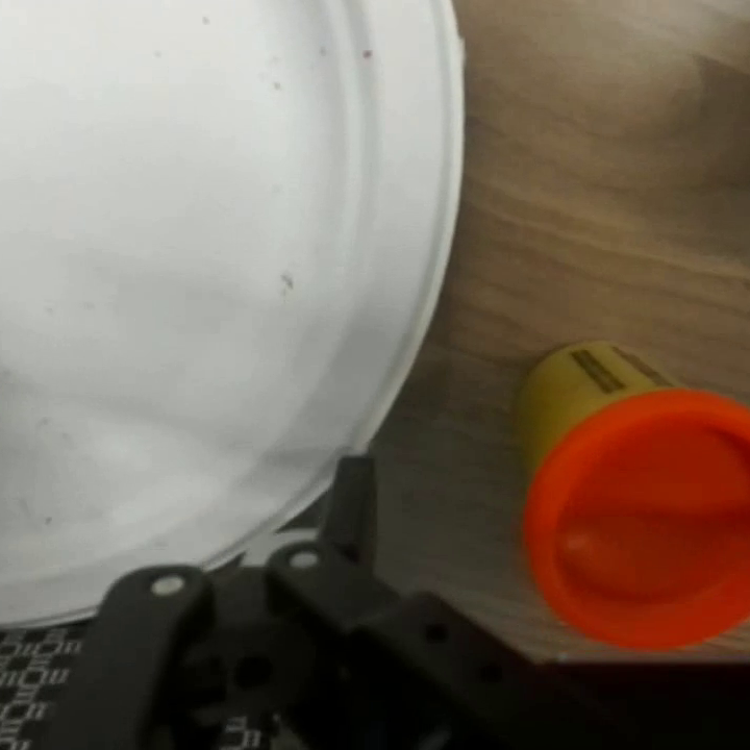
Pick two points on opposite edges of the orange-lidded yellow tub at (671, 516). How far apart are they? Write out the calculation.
True size ≈ 4.9 cm
Edges: (585, 635), (698, 391)
Apparent size = √((698 − 585)² + (635 − 391)²) = 269 px
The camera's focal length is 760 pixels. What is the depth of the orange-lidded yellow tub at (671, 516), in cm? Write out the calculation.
Depth = focal length × true size ÷ apparent size = 760 × 4.9 ÷ 269 = 13.8 cm
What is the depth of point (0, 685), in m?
0.159
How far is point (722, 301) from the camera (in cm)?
17.8
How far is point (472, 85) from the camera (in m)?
0.157
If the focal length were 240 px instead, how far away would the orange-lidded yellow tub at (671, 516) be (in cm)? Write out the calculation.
Depth = focal length × true size ÷ apparent size = 240 × 4.9 ÷ 269 = 4.4 cm
